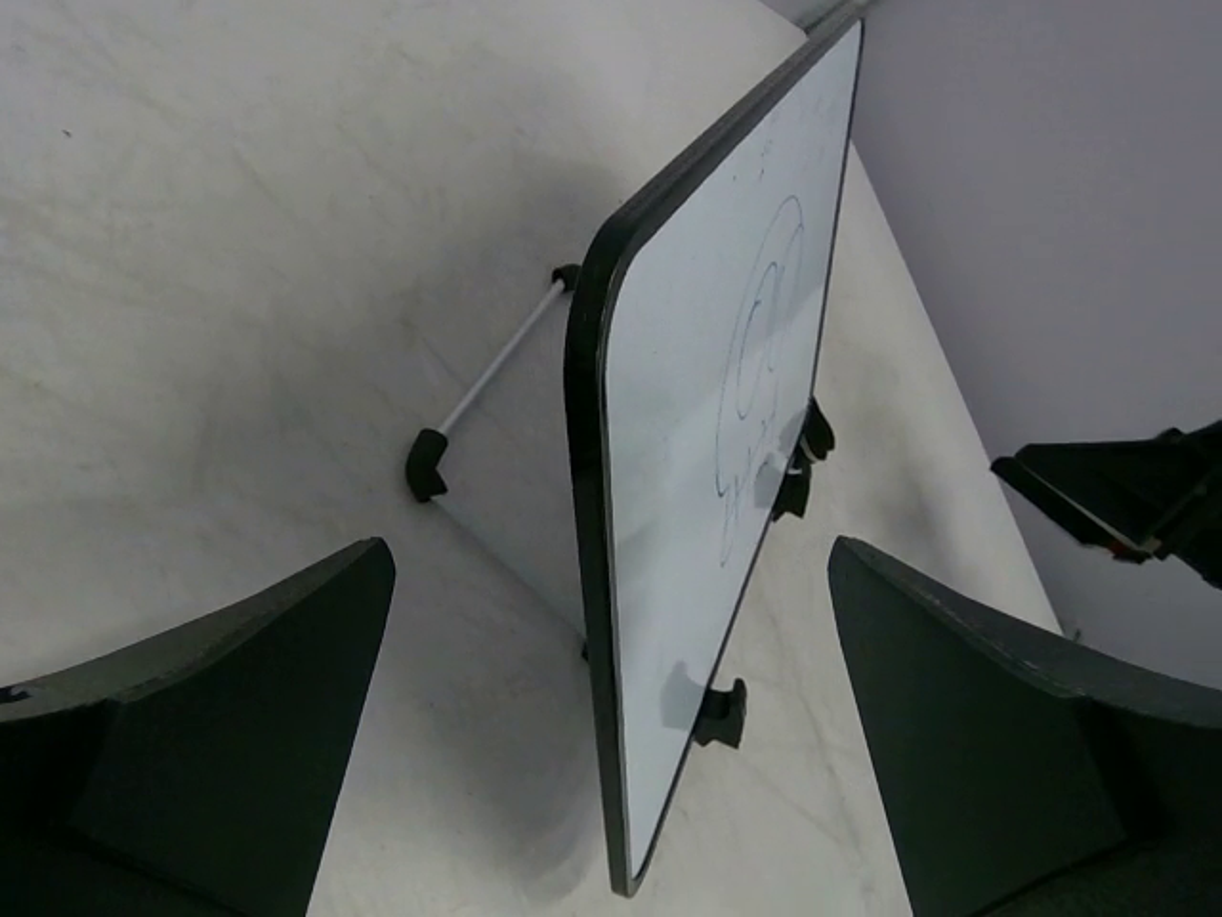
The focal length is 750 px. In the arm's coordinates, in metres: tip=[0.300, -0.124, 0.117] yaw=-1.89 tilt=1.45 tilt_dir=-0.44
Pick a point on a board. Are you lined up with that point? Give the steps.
Board: at (694, 333)
Where the gripper would land if lowered vertically: (608, 556)
Gap right in the picture: about 0.005 m
Gap up in the picture: about 0.048 m
Picture right, in the arm's axes = (cos(yaw), sin(yaw)) = (cos(-1.89), sin(-1.89)) = (-0.314, -0.949)
Picture up, in the arm's axes = (-sin(yaw), cos(yaw)) = (0.949, -0.314)
Move = gap right * picture right + gap up * picture up = 0.005 * (-0.314, -0.949) + 0.048 * (0.949, -0.314) = (0.044, -0.020) m
New position = tip + move = (0.300, -0.124) + (0.044, -0.020) = (0.344, -0.144) m
Length of the move = sqrt(0.044^2 + (-0.020)^2) = 0.048 m
Lined up (within 0.02 m)? 0.048 >= 0.02, so no
